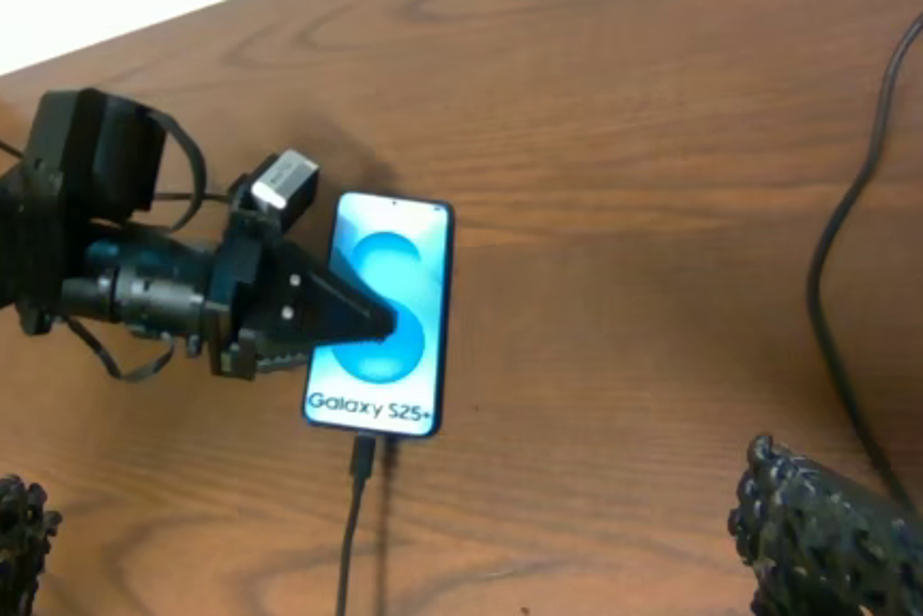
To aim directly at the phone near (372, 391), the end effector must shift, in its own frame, down.
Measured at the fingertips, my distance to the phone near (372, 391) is 30.4 centimetres.
